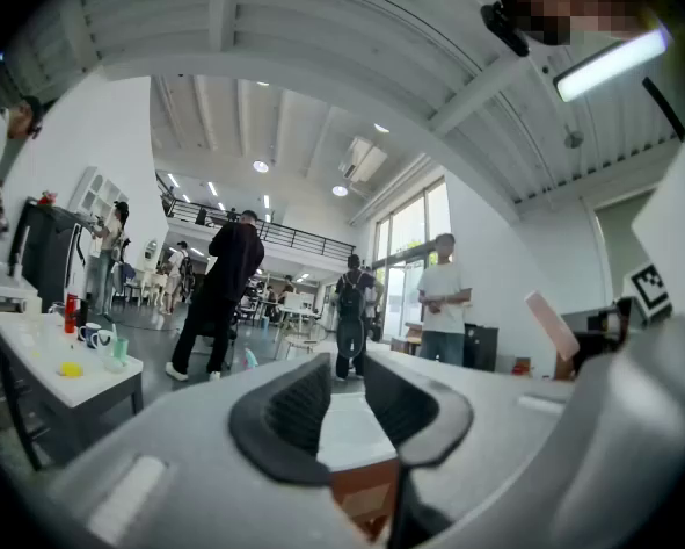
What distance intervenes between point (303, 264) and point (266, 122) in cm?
516.8

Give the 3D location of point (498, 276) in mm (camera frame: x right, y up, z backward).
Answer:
(2332, -64, -2102)

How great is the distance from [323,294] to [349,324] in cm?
659.2

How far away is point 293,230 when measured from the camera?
20.929 ft

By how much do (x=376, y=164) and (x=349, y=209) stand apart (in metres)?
2.93

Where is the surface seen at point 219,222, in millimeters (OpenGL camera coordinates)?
(-4850, 2012, -5876)

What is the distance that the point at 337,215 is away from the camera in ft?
23.55

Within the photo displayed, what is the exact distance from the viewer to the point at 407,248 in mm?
4671

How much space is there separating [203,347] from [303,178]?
6868 millimetres

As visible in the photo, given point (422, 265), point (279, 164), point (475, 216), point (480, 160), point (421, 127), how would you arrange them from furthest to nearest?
point (279, 164), point (422, 265), point (475, 216), point (480, 160), point (421, 127)

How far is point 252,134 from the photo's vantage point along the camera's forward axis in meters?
4.70

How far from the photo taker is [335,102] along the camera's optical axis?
3.218 feet

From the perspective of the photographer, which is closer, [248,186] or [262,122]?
[262,122]

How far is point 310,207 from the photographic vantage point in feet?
22.11

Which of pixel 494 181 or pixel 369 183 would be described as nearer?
pixel 494 181

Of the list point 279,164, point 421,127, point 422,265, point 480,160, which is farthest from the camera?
point 279,164

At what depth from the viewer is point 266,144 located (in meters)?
5.17

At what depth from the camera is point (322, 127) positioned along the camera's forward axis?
13.793ft

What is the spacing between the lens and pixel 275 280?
7.37 m

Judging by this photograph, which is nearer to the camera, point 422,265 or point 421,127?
point 421,127

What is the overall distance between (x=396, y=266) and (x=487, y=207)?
3000 mm

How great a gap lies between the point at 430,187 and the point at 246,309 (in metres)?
5.96

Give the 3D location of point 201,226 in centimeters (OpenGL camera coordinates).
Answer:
(-506.9, 164.7, -511.6)
